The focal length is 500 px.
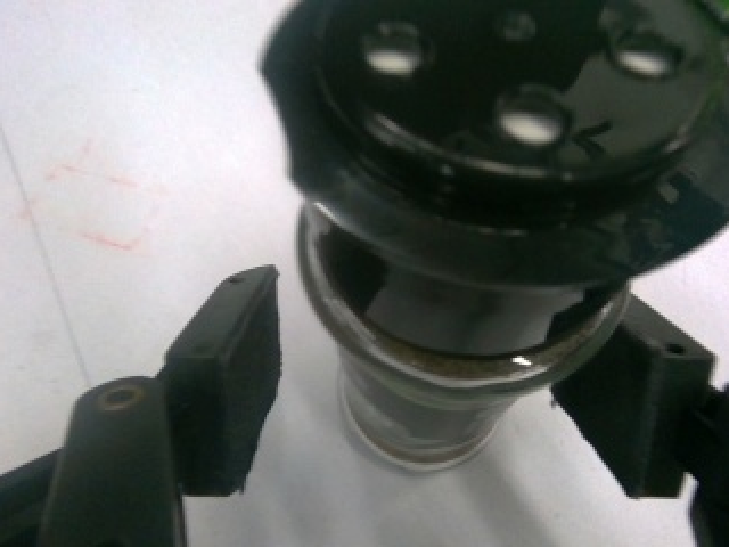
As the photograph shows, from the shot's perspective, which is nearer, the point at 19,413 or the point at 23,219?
the point at 19,413

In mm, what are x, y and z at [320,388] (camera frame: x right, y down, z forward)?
(-12, 31, 132)

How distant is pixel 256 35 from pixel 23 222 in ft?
0.369

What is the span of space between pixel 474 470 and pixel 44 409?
0.373ft

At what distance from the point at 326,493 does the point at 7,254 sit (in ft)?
0.407

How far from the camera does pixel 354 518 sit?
0.117 metres

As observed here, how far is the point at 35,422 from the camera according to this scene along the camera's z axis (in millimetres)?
130

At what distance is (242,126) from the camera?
7.01 inches

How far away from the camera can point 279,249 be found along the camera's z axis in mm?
153

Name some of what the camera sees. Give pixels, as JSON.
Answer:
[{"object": "glass shaker jar", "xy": [433, 377]}]

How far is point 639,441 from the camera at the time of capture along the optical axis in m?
0.070

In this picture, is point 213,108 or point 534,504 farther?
point 213,108

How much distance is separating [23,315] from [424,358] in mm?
136

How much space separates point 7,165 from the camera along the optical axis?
17.3 cm

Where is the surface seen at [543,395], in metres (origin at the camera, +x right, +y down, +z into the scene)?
(0.047, 0.032, 0.130)

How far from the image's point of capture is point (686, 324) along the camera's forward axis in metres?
0.138

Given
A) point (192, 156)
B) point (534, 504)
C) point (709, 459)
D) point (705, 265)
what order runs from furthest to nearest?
point (192, 156)
point (705, 265)
point (534, 504)
point (709, 459)

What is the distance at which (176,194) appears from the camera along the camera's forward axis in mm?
165
